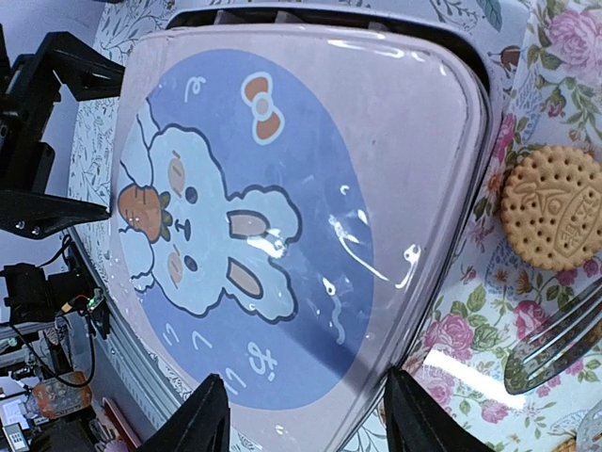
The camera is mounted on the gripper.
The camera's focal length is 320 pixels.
In this image, the depth of the fork at (555, 348) is roughly 8.2 cm.
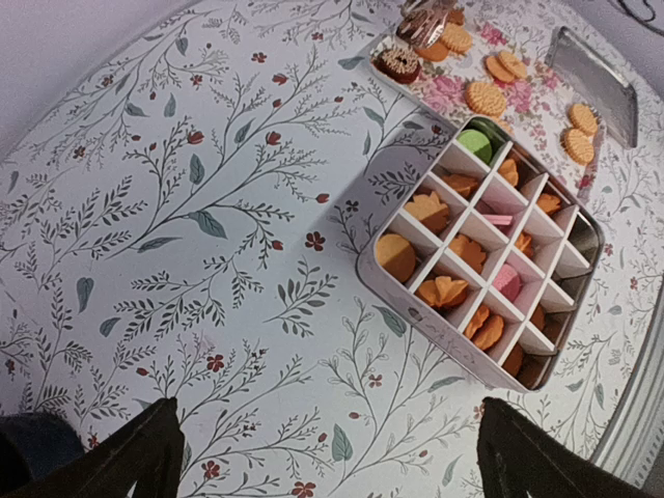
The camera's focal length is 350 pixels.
In this image, the depth of the tablecloth at (208, 206) is roughly 28.9 cm.
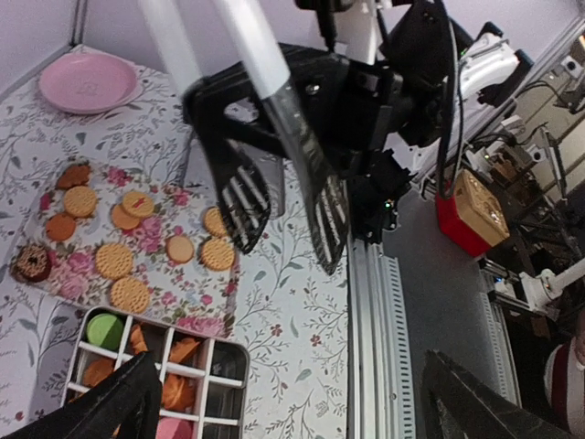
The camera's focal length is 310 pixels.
In this image, the depth of the loose cookies at (116, 261) is roughly 33.8 cm.
